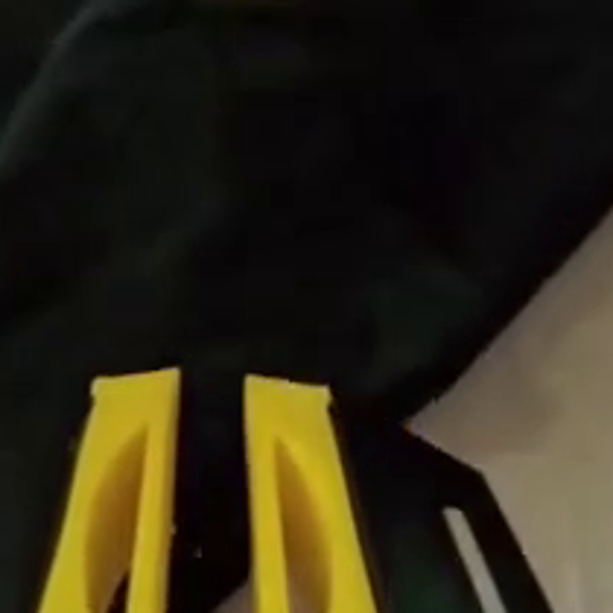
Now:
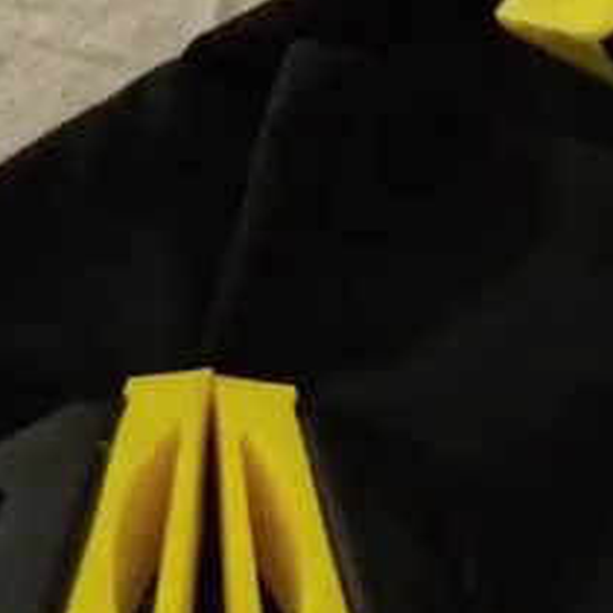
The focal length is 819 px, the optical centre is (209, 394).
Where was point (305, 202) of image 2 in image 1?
out of view
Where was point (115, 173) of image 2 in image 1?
out of view
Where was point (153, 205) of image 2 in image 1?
out of view
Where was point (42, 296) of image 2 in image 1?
out of view
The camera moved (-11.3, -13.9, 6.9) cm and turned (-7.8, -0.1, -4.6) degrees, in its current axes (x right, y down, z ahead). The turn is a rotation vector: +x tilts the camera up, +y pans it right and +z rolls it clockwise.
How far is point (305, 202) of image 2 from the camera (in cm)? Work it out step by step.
Match in image 1: out of view, so can't triangulate
Depth by eye ~ 17.9 cm
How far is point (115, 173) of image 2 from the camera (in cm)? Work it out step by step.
Match in image 1: out of view, so can't triangulate
Depth by eye ~ 17.9 cm
